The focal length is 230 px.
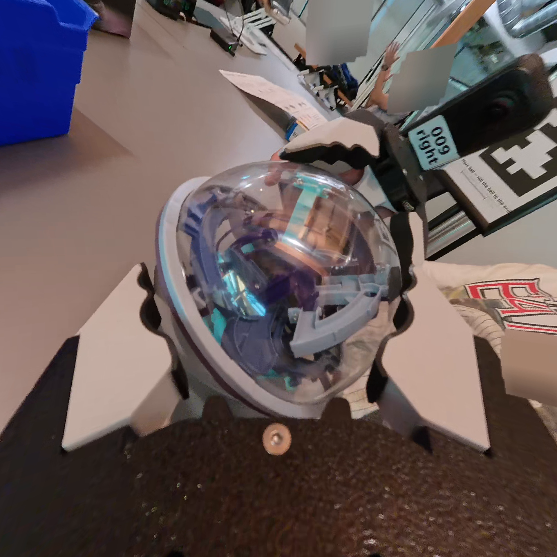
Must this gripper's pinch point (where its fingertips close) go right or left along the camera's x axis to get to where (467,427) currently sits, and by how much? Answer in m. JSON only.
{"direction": "right", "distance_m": 0.045}

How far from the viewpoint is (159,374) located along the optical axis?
6.7 cm

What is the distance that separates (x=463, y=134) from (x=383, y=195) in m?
0.069

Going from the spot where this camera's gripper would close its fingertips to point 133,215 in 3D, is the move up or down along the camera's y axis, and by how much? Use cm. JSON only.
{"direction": "up", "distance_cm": 4.5}

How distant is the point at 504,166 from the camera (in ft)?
1.787

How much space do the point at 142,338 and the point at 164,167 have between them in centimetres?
26.6

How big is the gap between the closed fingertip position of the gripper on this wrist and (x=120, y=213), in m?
0.162

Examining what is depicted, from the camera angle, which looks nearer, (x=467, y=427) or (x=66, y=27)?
(x=467, y=427)

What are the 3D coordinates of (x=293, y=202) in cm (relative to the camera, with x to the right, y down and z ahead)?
(0.8, -4.1, 12.8)

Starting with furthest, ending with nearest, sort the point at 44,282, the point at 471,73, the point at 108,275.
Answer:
the point at 471,73
the point at 108,275
the point at 44,282

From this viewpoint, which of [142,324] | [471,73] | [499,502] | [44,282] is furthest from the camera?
[471,73]

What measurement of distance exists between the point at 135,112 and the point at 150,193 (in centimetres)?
14.4

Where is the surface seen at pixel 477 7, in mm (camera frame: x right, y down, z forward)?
(2116, -2888, 2487)

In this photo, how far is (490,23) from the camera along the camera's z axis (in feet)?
11.173

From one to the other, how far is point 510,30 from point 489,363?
566.4 centimetres

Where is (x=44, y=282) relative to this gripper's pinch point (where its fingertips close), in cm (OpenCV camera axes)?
(-15.4, 1.7, 0.1)

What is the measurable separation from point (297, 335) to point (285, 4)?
1361mm

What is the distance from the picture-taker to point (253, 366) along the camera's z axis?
102 millimetres

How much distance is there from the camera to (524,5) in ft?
9.837

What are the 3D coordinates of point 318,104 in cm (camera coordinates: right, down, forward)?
(20.9, -91.1, 122.2)

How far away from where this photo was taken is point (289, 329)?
11.0 cm

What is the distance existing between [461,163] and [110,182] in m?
0.782

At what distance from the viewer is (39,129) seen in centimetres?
19.5

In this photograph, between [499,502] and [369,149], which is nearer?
[499,502]

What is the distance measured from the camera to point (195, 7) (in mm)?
768

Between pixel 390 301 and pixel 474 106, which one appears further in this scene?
pixel 474 106

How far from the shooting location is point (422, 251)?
0.600 feet
